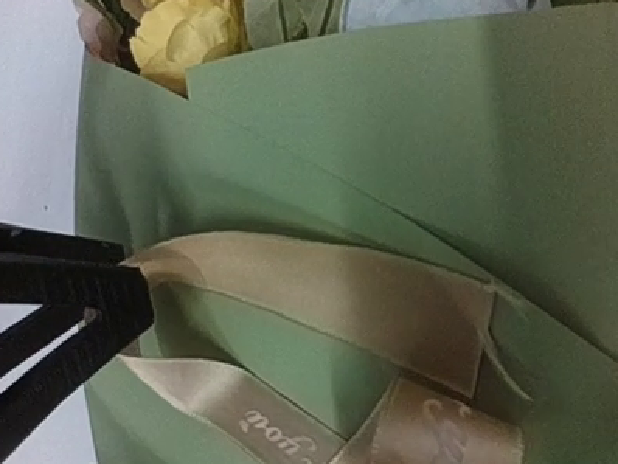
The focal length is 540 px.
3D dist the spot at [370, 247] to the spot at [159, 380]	9.6cm
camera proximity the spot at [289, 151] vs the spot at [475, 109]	the spot at [475, 109]
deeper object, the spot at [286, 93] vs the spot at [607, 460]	the spot at [286, 93]
